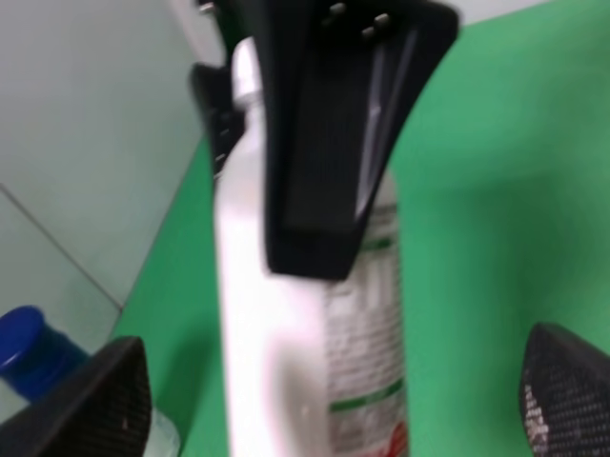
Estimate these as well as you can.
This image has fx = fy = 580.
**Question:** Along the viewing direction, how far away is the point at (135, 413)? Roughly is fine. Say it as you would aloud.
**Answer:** Ninety-seven millimetres.

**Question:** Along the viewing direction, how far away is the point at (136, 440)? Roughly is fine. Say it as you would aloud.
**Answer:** Eighty-six millimetres.

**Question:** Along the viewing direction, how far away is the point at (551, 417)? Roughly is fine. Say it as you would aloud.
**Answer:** Ninety-five millimetres.

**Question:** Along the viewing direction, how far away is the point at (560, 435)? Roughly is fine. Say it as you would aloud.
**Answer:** Ninety-one millimetres.

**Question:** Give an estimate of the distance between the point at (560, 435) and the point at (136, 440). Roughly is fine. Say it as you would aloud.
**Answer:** Sixty-five millimetres.

